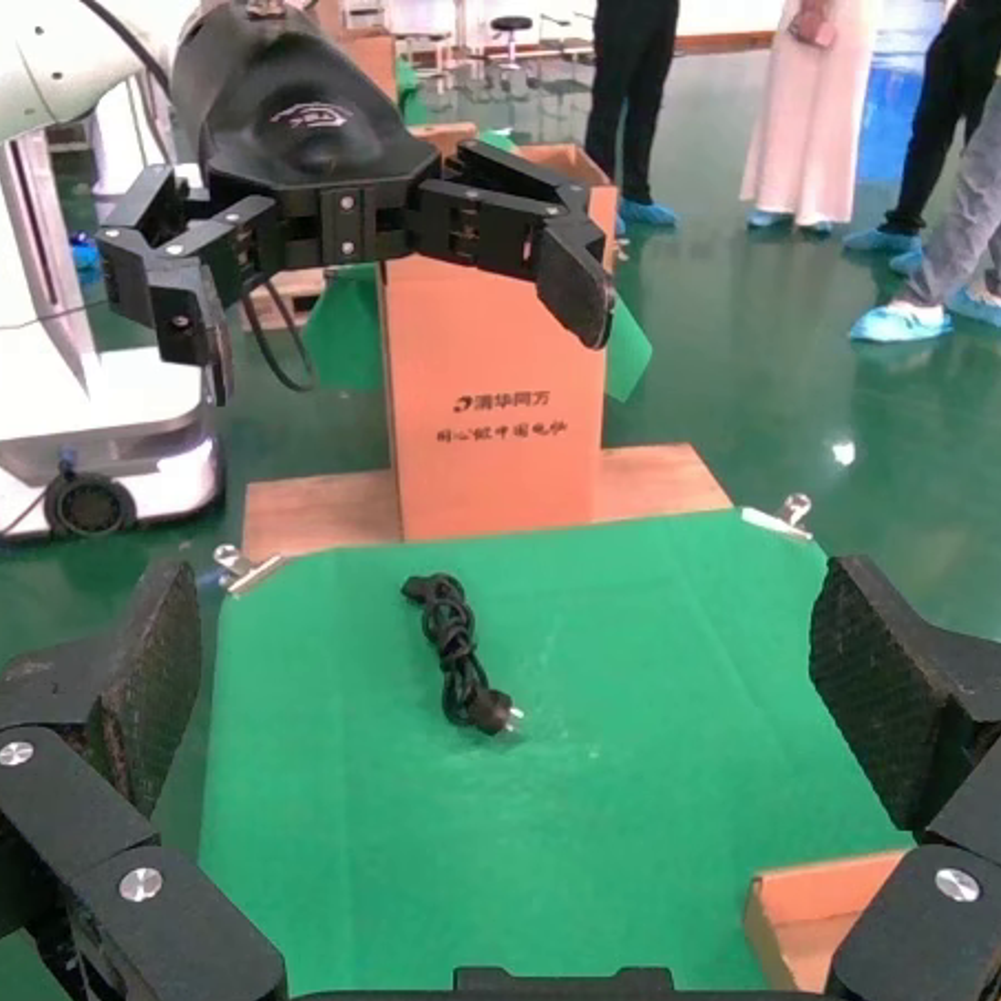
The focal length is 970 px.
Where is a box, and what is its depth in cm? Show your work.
Position in the image: (493, 376)
Edges: (390, 401), (603, 382)
Size in the image = √((603 - 390)² + (401 - 382)²) = 214 px
Actual size ≈ 40.1 cm
Distance = focal length · actual size / size in the image = 970 · 40.1 / 214 = 181.8 cm
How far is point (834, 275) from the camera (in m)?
3.56
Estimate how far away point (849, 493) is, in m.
2.36
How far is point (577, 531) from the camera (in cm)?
100.6
